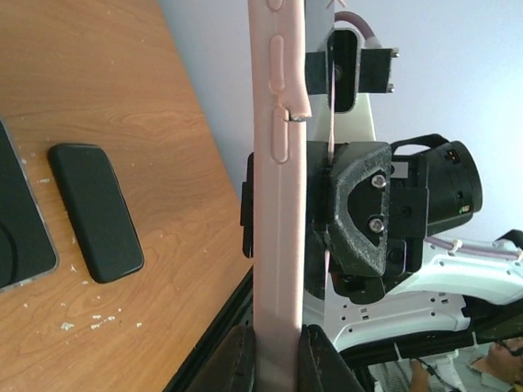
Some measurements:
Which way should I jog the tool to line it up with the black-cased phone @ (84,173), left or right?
left
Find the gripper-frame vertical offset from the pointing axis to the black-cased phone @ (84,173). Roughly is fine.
down 5 centimeters
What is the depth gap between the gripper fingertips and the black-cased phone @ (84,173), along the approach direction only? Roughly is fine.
roughly 29 centimeters
